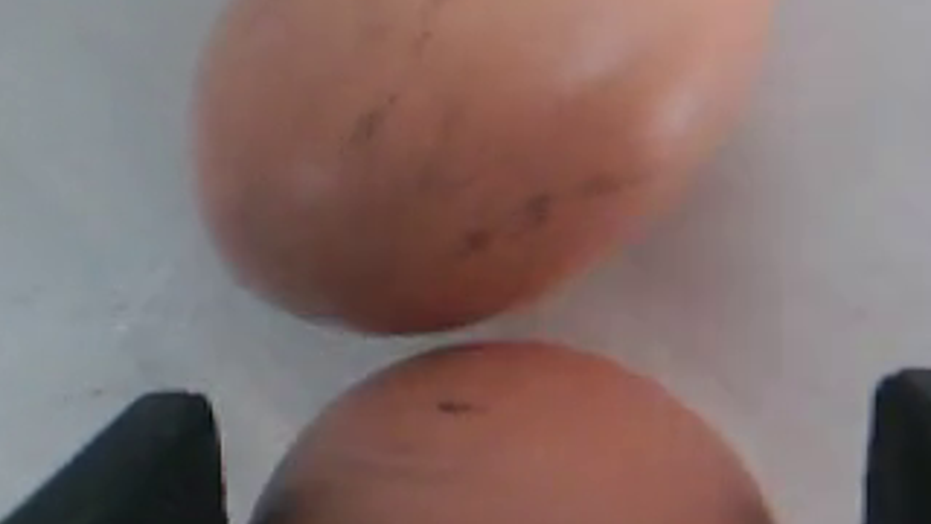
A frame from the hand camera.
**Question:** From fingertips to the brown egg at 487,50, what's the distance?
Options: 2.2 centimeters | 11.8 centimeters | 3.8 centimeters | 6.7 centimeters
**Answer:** 3.8 centimeters

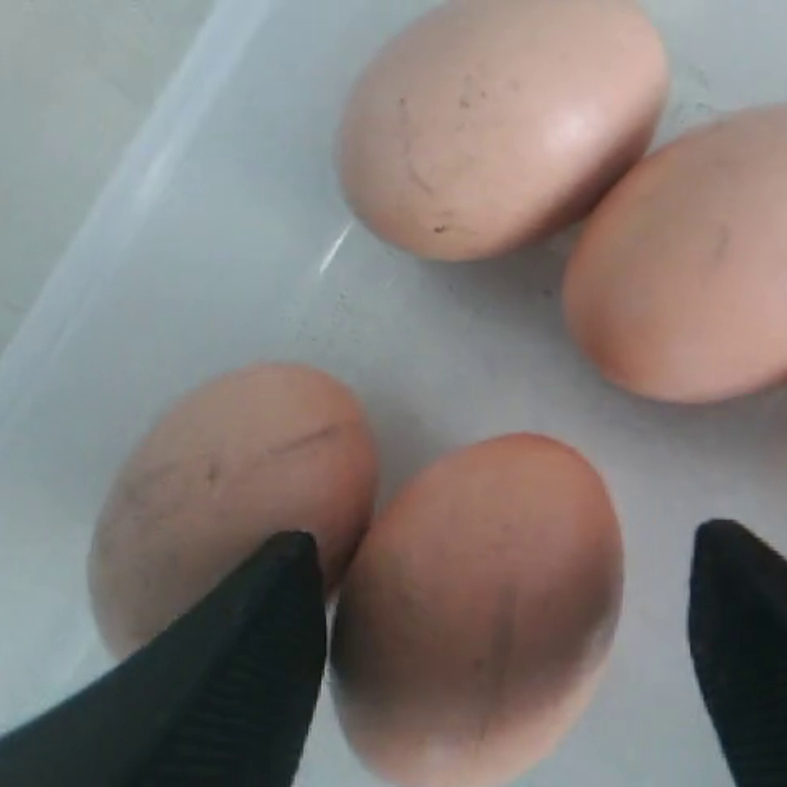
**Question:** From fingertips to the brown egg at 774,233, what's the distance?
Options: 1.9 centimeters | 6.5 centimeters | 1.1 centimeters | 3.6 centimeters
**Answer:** 6.5 centimeters

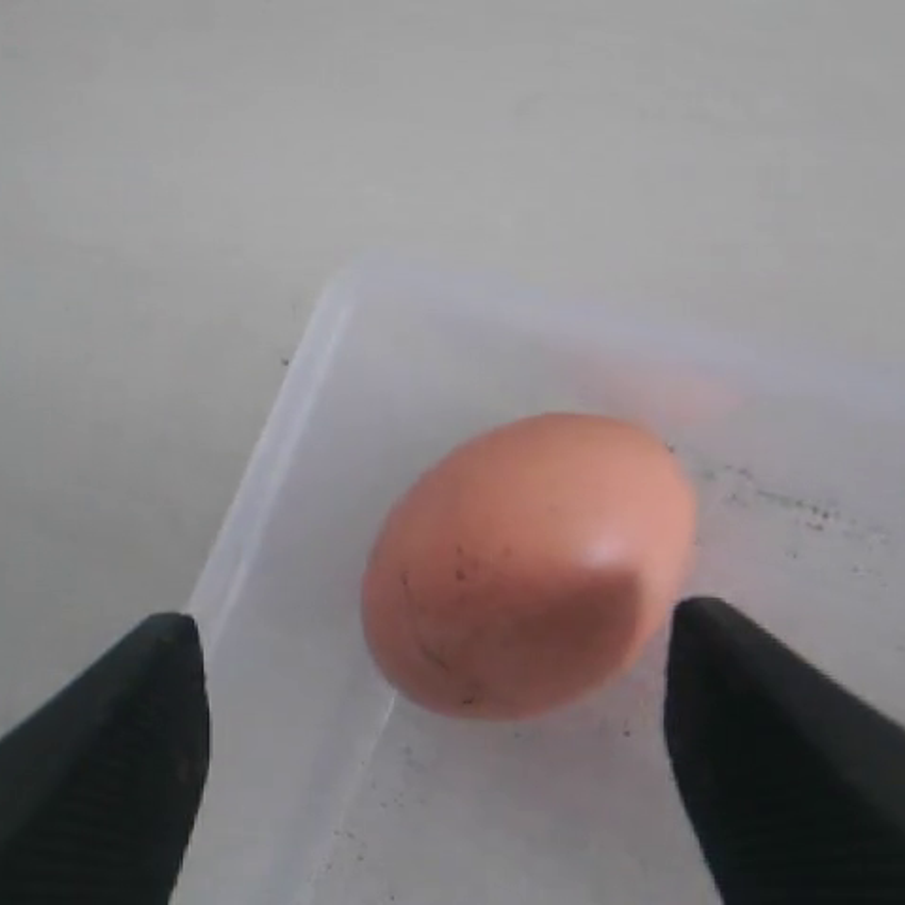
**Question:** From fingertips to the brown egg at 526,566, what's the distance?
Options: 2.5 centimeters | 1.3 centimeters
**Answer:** 2.5 centimeters

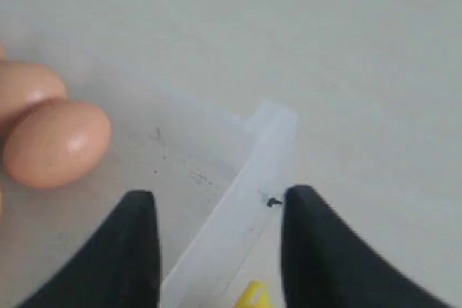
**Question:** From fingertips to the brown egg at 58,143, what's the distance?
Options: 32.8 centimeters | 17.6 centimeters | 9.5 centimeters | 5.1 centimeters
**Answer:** 17.6 centimeters

